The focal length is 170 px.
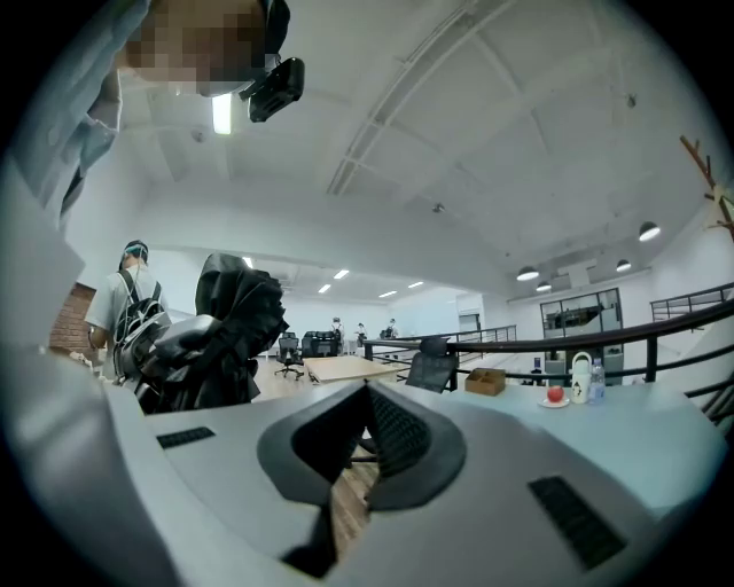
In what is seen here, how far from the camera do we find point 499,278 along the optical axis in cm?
484.7

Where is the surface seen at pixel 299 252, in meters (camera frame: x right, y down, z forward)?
(-0.990, -0.601, 2.311)

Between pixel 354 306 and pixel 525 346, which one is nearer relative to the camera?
pixel 525 346

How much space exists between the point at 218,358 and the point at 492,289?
5.795 meters

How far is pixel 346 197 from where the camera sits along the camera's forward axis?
2.771 m

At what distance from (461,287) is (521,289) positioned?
138.40 inches

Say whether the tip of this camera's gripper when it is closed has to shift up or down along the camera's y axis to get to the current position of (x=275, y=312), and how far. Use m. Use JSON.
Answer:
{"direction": "up", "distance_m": 0.028}

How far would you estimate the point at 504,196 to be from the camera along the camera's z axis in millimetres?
2659

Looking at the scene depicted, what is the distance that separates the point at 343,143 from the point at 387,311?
482.2 cm

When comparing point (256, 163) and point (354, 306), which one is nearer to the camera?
point (256, 163)

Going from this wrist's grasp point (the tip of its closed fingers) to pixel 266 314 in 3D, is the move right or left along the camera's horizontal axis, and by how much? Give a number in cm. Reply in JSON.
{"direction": "left", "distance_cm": 13.0}

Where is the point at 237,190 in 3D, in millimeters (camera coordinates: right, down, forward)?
(-1971, -1562, 1976)

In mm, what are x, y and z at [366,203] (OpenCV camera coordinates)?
(-60, -1676, 2933)

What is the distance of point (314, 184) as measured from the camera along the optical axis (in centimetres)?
250.5

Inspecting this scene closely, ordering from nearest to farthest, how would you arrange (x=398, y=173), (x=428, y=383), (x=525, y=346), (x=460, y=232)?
(x=525, y=346) < (x=428, y=383) < (x=398, y=173) < (x=460, y=232)

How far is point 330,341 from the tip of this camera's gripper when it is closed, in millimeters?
4262

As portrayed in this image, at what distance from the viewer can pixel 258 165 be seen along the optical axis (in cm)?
195.8

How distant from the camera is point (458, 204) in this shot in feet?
10.140

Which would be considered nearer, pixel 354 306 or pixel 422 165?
pixel 422 165

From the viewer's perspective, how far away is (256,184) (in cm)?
211.2

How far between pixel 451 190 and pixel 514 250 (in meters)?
3.380

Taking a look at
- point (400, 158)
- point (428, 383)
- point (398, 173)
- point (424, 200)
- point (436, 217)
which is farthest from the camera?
point (436, 217)

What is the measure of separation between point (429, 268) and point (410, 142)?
7.480 ft

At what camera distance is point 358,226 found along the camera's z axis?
109.80 inches

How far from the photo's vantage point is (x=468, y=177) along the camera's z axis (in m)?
2.410

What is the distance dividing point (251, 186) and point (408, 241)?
2.884 m

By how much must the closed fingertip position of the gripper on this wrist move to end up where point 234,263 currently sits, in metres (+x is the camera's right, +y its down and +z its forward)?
(-0.177, -0.097, 0.091)
